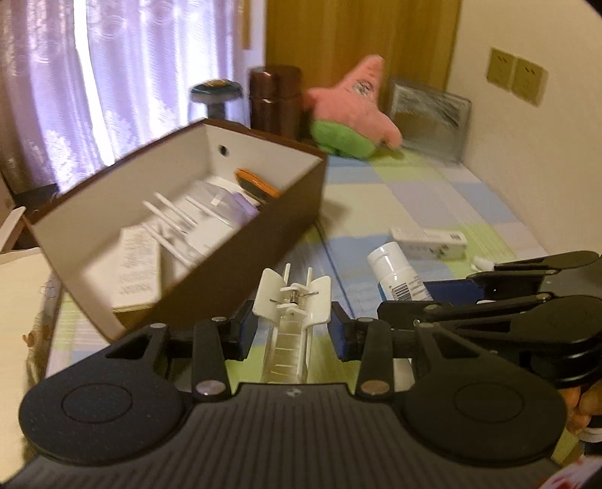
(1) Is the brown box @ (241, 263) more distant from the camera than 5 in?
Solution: yes
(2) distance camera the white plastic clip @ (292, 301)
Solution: ~5.8 in
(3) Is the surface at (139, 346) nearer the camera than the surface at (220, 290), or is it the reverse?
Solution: the surface at (139, 346)
